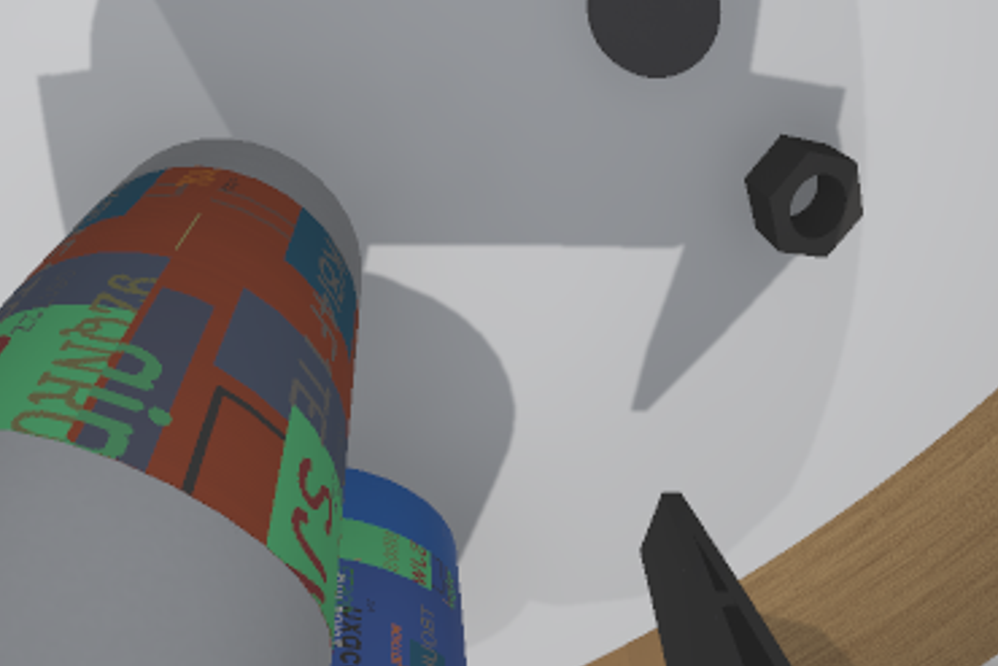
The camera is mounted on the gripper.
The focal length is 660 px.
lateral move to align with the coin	38 mm to the right
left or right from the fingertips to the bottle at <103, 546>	Left
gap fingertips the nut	97 mm
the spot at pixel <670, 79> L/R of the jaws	Right
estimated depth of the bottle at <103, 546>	38 mm
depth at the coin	91 mm
